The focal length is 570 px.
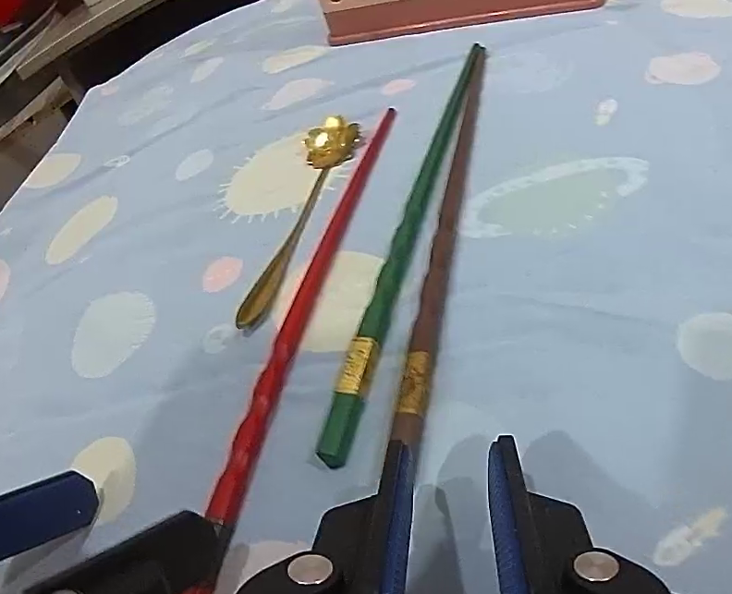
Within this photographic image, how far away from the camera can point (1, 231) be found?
33.9cm

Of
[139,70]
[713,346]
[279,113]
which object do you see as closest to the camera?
[713,346]

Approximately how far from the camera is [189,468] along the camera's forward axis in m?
0.169

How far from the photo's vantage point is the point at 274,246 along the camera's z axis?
0.750 ft

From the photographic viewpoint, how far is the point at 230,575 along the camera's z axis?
0.140m

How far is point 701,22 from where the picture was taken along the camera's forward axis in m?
0.252

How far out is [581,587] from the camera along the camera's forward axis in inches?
2.72

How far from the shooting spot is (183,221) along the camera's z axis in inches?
10.56

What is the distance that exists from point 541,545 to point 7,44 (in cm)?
92.7

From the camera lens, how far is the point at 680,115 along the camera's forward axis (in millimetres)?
203

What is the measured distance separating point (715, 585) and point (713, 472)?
0.093 ft

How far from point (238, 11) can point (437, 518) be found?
21.85 inches

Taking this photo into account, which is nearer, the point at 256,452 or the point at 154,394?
the point at 256,452

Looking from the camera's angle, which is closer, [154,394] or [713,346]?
[713,346]

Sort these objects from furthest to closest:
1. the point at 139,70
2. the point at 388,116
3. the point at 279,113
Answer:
1. the point at 139,70
2. the point at 279,113
3. the point at 388,116

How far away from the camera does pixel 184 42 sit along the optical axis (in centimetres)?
51.5

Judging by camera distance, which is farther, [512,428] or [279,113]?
[279,113]

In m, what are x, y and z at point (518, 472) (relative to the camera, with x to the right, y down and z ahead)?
(0.029, 0.034, 0.104)

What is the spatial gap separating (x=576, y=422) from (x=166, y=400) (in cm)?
13.6

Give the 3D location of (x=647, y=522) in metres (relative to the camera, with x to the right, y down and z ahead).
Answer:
(0.063, 0.052, 0.112)

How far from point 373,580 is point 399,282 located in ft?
0.401

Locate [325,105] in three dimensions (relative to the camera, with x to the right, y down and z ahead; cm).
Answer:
(-2.4, -10.3, 30.0)

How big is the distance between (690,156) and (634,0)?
0.170 meters
